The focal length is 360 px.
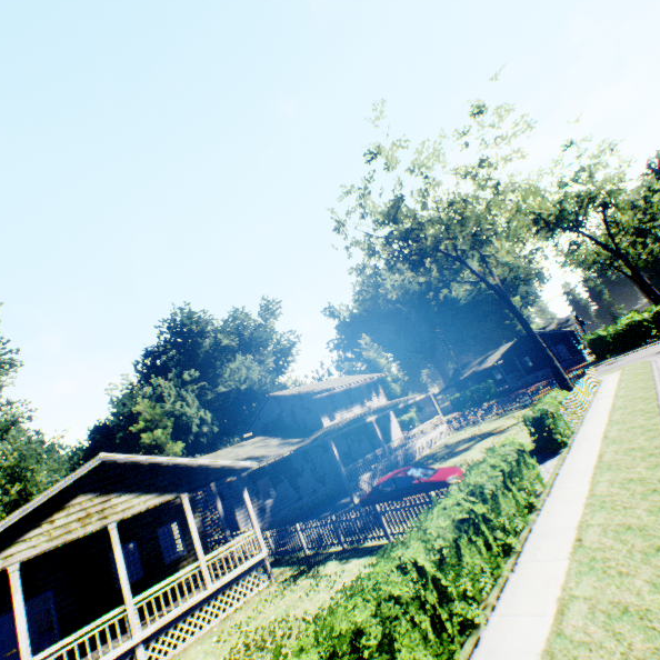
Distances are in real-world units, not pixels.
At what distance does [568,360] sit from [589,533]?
4804cm

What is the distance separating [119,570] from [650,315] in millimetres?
48535

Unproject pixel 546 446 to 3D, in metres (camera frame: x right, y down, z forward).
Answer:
(9.03, 4.88, 14.95)

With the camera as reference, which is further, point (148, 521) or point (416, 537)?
point (148, 521)

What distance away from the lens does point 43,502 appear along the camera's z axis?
10.9m

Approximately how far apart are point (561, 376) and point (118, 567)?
28.3m

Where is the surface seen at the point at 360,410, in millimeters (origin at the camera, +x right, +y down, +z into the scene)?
(2938, 7871, 34495)

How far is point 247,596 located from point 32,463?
70.8 m

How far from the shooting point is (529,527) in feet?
30.6

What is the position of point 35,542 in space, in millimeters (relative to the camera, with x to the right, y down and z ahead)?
(-8713, 6295, 10375)

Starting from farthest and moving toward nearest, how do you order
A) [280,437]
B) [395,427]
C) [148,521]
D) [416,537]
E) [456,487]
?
[395,427] → [280,437] → [148,521] → [456,487] → [416,537]

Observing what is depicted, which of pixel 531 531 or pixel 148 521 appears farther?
pixel 148 521

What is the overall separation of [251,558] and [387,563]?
9.93 meters

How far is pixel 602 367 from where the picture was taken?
3456 cm

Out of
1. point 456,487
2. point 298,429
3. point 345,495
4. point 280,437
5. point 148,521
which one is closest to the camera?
point 456,487

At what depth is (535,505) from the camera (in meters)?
10.6

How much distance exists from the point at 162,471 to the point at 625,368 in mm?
32437

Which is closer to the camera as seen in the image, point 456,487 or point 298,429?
point 456,487

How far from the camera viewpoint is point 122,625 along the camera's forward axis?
43.7 feet

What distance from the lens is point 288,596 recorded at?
1205cm

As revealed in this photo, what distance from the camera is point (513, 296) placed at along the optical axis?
3158 inches

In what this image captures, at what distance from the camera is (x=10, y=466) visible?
60.4 meters

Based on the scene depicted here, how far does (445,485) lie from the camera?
1441 cm
